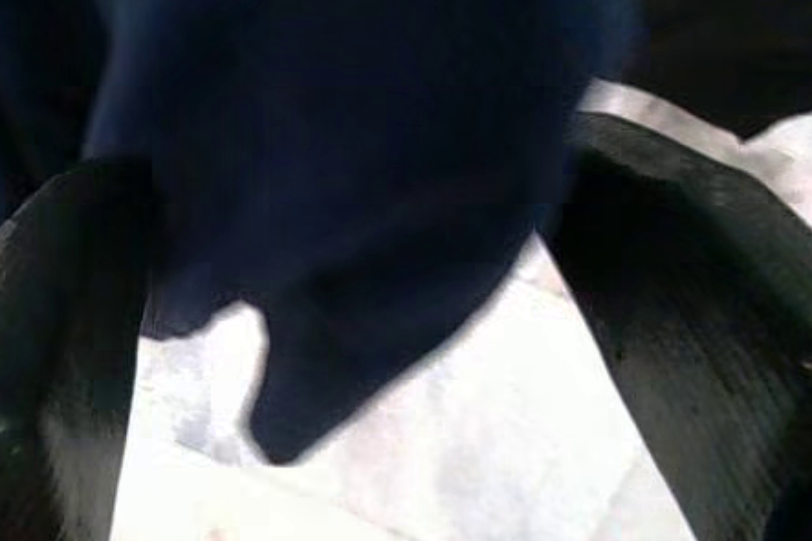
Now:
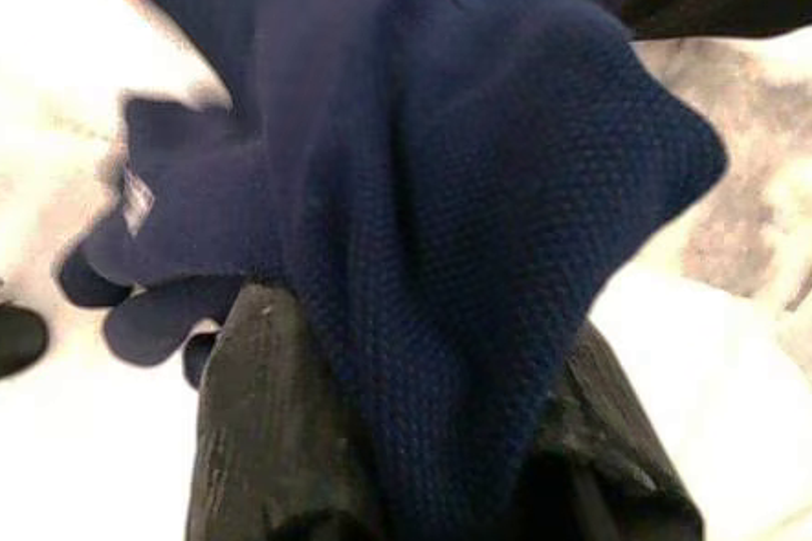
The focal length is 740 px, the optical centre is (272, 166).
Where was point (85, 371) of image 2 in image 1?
hidden
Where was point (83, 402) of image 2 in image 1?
hidden
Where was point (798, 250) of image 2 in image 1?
hidden
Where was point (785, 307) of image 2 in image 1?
hidden
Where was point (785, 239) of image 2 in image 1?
hidden
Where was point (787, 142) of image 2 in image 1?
hidden
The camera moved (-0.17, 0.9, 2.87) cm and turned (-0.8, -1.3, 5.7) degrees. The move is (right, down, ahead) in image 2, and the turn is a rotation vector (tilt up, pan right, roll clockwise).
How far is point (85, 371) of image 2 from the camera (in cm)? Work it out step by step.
Same point in image 1: hidden, so can't triangulate
Depth ≈ 72.7 cm
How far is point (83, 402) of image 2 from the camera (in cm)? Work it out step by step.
Same point in image 1: hidden, so can't triangulate
Depth ≈ 72.2 cm
